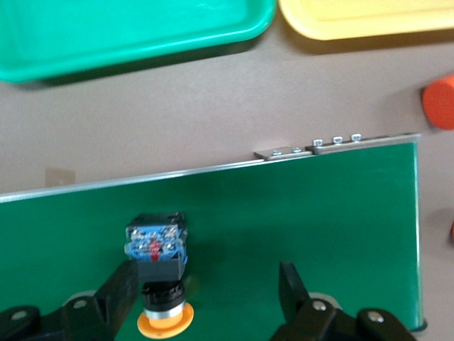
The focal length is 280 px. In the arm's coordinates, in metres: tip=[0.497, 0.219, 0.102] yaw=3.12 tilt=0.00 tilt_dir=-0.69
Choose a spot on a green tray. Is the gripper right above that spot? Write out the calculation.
Green tray: at (51, 38)
Where the gripper would land: (213, 245)
Error right in the image ≈ -0.147 m
Error up in the image ≈ 0.171 m
Image right, in the arm's axes = (cos(yaw), sin(yaw)) = (cos(3.12), sin(3.12)) = (-1.000, 0.022)
Image up, in the arm's axes = (-sin(yaw), cos(yaw)) = (-0.022, -1.000)
Move = error right × image right + error up × image up = -0.147 × (-1.000, 0.022) + 0.171 × (-0.022, -1.000) = (0.143, -0.174) m
Goal = tip + move = (0.497, 0.219) + (0.143, -0.174) = (0.640, 0.045) m
Length of the move = √(0.143² + (-0.174)²) = 0.225 m
Lined up (within 0.02 m)? 0.225 ≥ 0.02, so no
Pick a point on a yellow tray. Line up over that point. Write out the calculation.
Yellow tray: at (327, 19)
Where the gripper would land: (213, 245)
Error right in the image ≈ 0.102 m
Error up in the image ≈ 0.184 m
Image right, in the arm's axes = (cos(yaw), sin(yaw)) = (cos(3.12), sin(3.12)) = (-1.000, 0.022)
Image up, in the arm's axes = (-sin(yaw), cos(yaw)) = (-0.022, -1.000)
Move = error right × image right + error up × image up = 0.102 × (-1.000, 0.022) + 0.184 × (-0.022, -1.000) = (-0.106, -0.182) m
Goal = tip + move = (0.497, 0.219) + (-0.106, -0.182) = (0.391, 0.037) m
Length of the move = √((-0.106)² + (-0.182)²) = 0.211 m
Lined up before the move (within 0.02 m)? 0.211 ≥ 0.02, so no
